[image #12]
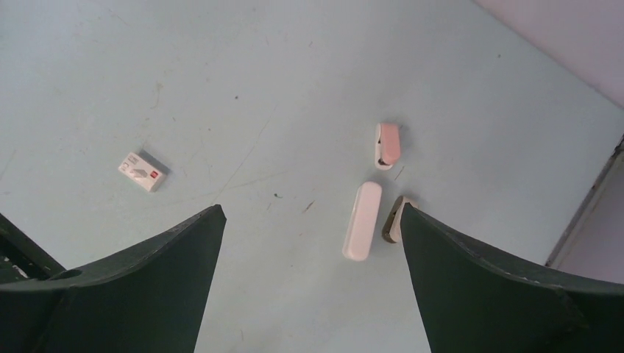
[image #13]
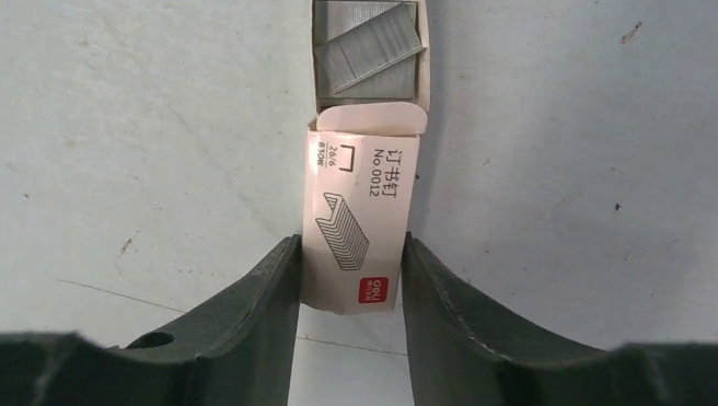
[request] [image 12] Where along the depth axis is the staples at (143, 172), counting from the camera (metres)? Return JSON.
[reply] {"result_m": 0.426}
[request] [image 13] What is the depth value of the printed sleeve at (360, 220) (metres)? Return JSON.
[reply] {"result_m": 0.128}
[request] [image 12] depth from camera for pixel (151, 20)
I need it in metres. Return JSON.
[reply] {"result_m": 0.481}
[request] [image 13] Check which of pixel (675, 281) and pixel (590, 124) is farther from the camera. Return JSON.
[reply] {"result": "pixel (675, 281)"}
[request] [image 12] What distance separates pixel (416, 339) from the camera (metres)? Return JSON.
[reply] {"result_m": 0.435}
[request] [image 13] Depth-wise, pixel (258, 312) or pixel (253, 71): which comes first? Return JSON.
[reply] {"result": "pixel (258, 312)"}
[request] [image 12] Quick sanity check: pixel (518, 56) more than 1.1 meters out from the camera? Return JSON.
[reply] {"result": false}
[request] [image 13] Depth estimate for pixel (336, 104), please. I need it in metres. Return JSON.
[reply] {"result_m": 0.121}
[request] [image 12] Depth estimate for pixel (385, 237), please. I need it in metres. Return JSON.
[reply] {"result_m": 0.443}
